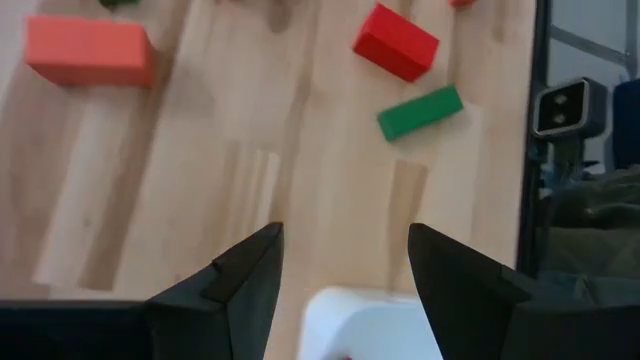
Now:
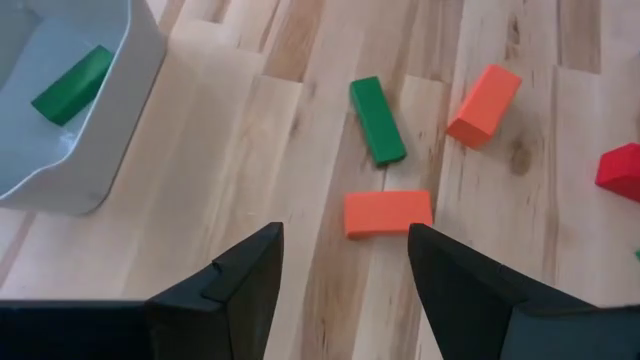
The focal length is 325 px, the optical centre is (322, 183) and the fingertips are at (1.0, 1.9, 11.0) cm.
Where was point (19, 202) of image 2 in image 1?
out of view
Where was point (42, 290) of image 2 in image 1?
out of view
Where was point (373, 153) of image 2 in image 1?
out of view
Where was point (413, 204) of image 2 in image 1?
[122, 41]
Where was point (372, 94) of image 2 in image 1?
out of view
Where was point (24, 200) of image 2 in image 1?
out of view
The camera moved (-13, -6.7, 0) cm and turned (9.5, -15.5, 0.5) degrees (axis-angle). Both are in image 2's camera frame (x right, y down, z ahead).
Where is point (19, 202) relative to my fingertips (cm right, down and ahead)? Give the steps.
In image 1: out of view, so can't triangulate
Estimated depth ≈ 18.9 cm
Right of the camera ≈ -17.8 cm
Down from the camera ≈ 1.1 cm
From the fingertips = (right, down, depth) − fingertips = (-17.8, 1.1, 18.9) − (1.0, 1.9, 11.0) = (-18.8, -0.8, 7.9) cm
Between the fingers? no
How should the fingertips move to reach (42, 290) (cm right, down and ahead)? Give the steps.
In image 1: out of view, so can't triangulate
Estimated depth ≈ 24.0 cm
Right of the camera ≈ -20.9 cm
Down from the camera ≈ 8.0 cm
From the fingertips = (right, down, depth) − fingertips = (-20.9, 8.0, 24.0) − (1.0, 1.9, 11.0) = (-21.9, 6.1, 13.0) cm
Between the fingers? no
